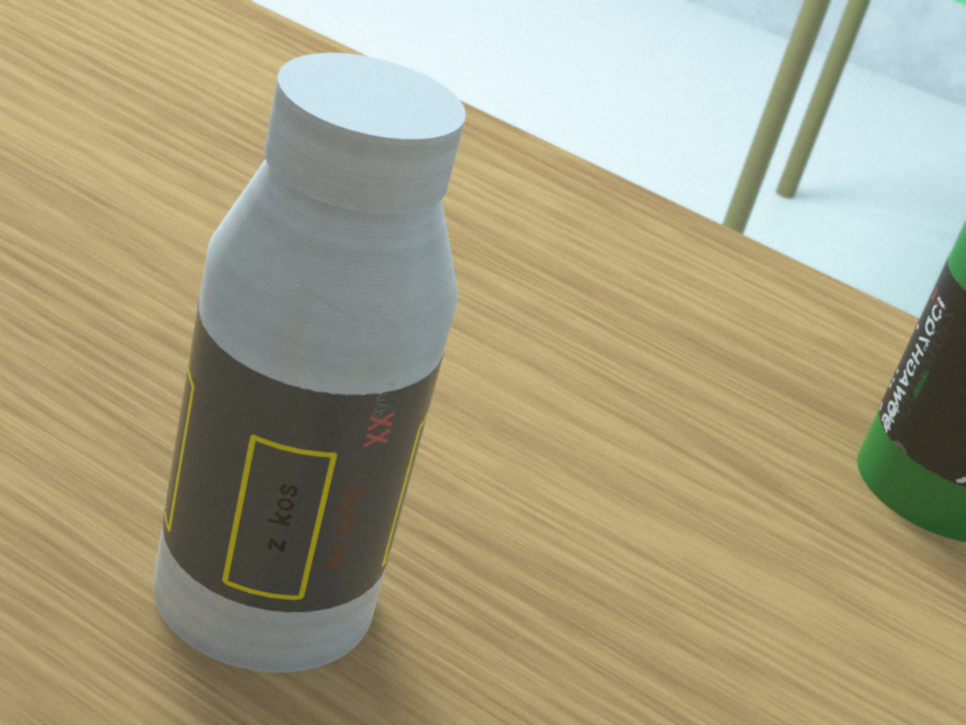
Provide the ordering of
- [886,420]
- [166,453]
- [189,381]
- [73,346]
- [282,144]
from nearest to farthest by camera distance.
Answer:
[282,144]
[189,381]
[166,453]
[73,346]
[886,420]

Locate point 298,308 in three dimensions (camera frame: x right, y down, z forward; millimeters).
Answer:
(-29, -8, 241)

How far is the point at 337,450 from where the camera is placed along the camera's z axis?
0.834 ft

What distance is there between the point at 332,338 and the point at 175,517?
5.5 cm

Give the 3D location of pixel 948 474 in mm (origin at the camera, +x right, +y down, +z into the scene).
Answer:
(109, 26, 362)

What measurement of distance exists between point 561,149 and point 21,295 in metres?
0.204

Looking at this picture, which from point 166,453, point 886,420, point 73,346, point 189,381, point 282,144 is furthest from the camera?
point 886,420

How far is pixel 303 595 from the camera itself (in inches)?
10.67

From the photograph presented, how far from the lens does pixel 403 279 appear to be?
0.244 m

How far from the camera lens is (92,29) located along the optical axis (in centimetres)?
49.6

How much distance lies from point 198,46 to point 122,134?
0.076 m

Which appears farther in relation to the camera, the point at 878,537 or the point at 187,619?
the point at 878,537

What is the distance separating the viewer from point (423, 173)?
0.237 m

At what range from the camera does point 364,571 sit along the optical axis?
0.277m

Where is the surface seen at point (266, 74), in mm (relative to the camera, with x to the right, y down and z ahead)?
(-70, -93, 500)

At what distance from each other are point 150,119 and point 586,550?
0.204 meters

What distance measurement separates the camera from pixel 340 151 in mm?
231

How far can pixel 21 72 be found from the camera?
458 mm

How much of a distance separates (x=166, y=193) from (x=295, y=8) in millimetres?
1971

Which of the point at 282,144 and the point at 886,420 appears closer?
the point at 282,144

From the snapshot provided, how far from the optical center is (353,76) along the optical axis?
0.246 metres

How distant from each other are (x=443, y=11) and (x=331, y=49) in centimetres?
198.1

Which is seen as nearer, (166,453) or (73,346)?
(166,453)
